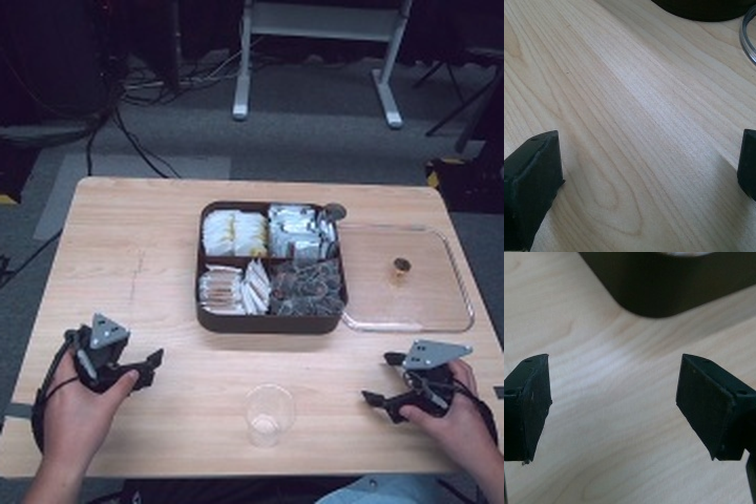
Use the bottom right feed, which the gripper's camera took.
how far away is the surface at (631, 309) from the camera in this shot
It's about 21.0 cm away.

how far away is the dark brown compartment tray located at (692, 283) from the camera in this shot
It's about 19.0 cm away.

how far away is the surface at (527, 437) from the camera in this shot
It's about 7.5 cm away.

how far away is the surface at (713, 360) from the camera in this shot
It's about 20.5 cm away.

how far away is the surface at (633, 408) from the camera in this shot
It's about 17.0 cm away.

